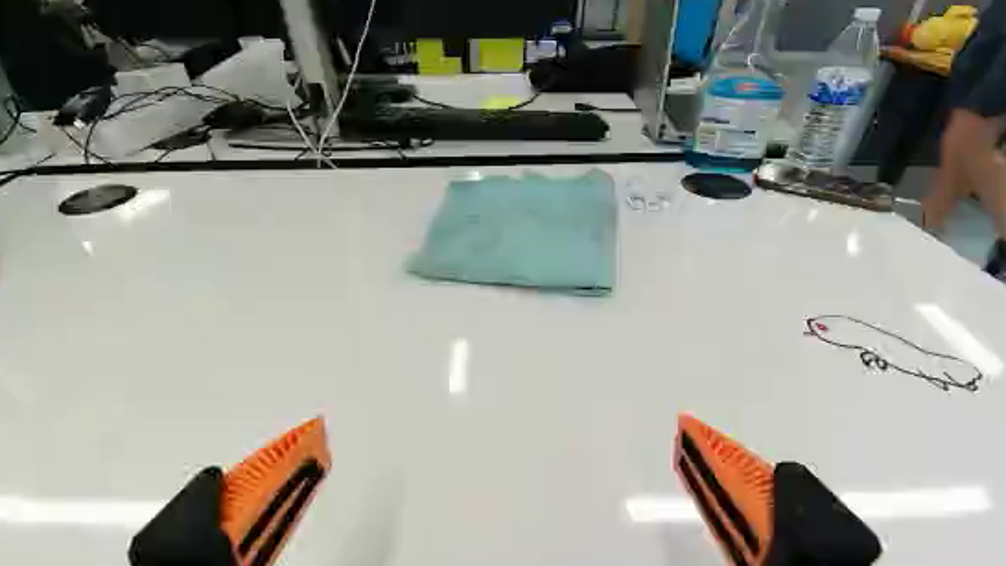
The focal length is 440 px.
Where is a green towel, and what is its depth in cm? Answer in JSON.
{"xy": [526, 235], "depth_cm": 47.3}
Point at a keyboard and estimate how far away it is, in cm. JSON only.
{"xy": [479, 124], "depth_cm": 73.5}
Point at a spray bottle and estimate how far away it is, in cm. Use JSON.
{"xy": [741, 78], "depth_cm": 57.0}
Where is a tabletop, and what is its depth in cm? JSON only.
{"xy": [389, 343], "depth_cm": 34.4}
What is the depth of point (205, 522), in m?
0.113
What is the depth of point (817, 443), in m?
0.282
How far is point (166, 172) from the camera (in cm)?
60.0
